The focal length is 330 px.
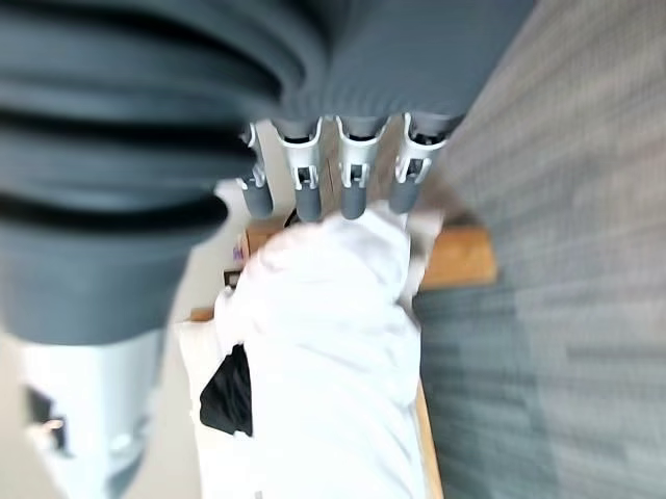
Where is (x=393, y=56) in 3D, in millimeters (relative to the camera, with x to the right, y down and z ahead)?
(14, -39, 62)

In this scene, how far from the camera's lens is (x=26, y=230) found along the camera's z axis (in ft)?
0.162

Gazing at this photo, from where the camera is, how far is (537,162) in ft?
1.899

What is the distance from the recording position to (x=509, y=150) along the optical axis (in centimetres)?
62.5

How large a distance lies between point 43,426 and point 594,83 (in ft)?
2.313

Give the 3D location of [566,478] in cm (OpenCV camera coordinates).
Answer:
(47.0, 40.3, 61.6)

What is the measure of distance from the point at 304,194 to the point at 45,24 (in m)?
0.160

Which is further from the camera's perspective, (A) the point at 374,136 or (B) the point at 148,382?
(A) the point at 374,136

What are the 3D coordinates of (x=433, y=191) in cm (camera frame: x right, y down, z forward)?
(29.1, -18.5, 82.6)

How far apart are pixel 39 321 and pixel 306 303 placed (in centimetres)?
42.1

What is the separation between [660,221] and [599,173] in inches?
4.17

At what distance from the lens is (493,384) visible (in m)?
0.745

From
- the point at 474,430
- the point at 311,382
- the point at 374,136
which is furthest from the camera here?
the point at 474,430

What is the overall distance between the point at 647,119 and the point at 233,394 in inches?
29.09

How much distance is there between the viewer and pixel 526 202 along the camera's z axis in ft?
2.002

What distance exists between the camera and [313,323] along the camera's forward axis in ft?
1.574

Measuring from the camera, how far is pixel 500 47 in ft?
0.214

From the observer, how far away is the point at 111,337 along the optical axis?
7.1cm

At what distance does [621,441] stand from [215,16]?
2.490ft

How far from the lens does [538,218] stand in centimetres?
59.4

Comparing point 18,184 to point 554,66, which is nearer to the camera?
point 18,184

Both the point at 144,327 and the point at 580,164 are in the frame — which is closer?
the point at 144,327

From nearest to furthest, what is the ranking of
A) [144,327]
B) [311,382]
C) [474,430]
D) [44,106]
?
1. [44,106]
2. [144,327]
3. [311,382]
4. [474,430]
